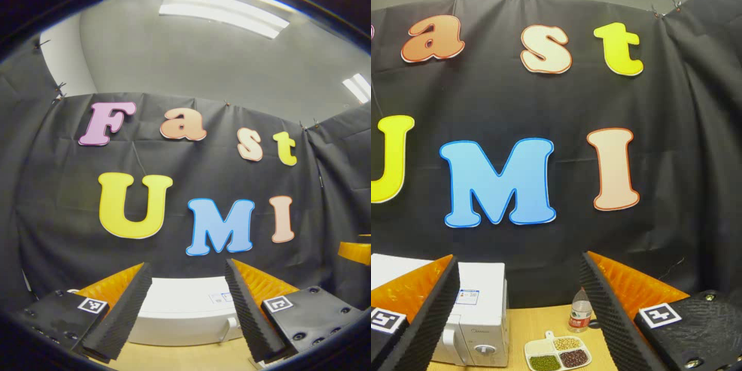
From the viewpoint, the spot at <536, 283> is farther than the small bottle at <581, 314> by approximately 16.8 cm.
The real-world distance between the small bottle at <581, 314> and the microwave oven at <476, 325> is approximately 31.8 cm.
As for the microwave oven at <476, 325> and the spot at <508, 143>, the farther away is the spot at <508, 143>.
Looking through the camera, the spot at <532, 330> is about 59.9 cm away.
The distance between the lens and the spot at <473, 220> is 68.7 cm.
